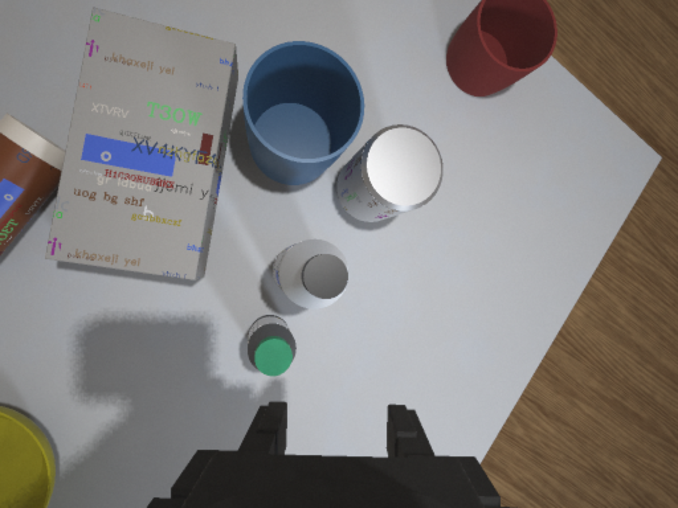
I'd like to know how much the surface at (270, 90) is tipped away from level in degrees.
88 deg
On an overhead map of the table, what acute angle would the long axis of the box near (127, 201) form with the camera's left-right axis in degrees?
81 deg
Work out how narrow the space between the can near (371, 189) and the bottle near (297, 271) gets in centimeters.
5.4 cm
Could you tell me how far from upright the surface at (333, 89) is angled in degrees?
1 deg
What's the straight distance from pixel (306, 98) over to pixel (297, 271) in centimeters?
21.2 cm
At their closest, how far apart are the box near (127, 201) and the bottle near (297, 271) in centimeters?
6.6 cm
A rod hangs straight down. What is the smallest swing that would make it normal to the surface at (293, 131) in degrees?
0 deg
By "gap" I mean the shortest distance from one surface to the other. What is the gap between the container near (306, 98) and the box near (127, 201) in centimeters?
1.8 cm
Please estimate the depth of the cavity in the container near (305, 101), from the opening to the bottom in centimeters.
11.2 cm
